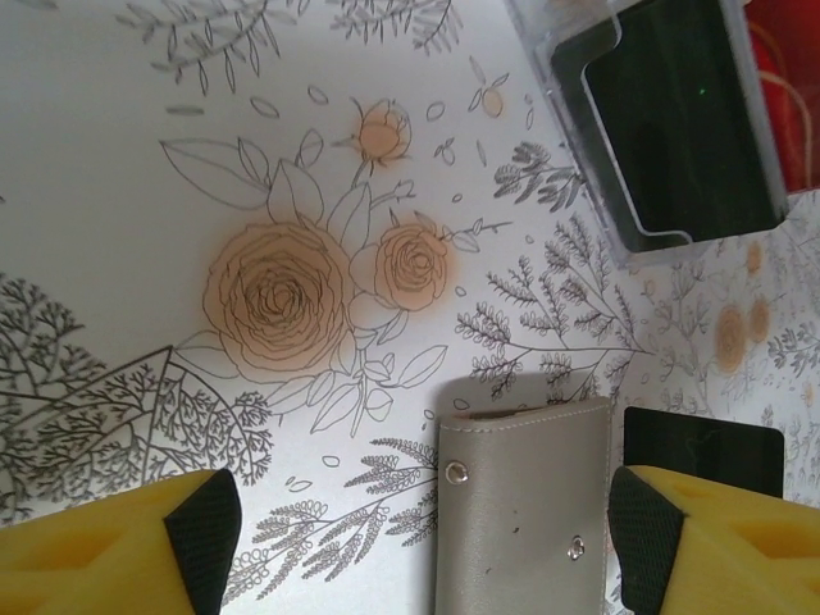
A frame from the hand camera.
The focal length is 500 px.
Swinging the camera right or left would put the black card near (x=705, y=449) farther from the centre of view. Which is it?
left

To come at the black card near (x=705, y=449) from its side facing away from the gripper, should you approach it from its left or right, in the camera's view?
right

